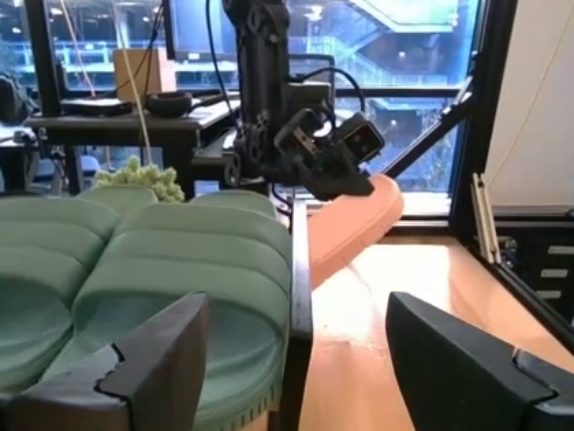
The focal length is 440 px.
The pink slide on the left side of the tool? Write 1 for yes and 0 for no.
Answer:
0
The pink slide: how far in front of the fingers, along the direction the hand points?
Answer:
33.4 cm.
